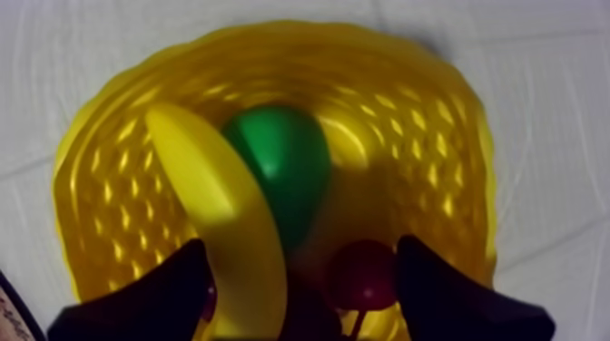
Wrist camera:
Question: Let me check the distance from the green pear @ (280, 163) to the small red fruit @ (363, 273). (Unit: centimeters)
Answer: About 7.8 cm.

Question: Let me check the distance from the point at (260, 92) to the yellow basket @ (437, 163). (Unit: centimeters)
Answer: About 9.2 cm.

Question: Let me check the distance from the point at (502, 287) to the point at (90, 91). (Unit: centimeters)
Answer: About 34.3 cm.

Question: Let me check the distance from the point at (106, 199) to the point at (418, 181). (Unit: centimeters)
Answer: About 15.0 cm.

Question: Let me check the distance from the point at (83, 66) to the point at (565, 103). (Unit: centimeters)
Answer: About 37.6 cm.

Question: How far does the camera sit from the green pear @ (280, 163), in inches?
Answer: About 6.7 in.

